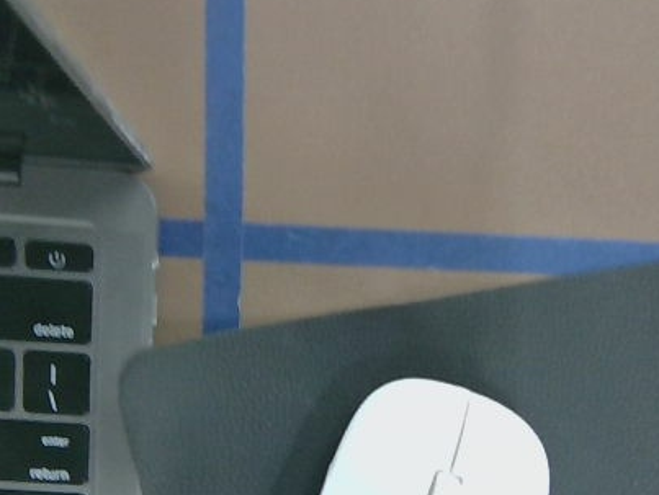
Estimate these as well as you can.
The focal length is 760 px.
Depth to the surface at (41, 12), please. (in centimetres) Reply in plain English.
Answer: In camera coordinates, the surface at (41, 12) has a depth of 19.8 centimetres.
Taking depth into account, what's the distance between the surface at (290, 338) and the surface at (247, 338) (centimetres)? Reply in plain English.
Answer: Measured point to point, the surface at (290, 338) and the surface at (247, 338) are 1.1 centimetres apart.
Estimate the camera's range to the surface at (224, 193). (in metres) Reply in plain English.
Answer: Looking through the camera, the surface at (224, 193) is about 0.199 metres away.
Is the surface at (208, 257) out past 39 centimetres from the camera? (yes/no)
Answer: no
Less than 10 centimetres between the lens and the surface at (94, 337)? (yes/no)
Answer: no
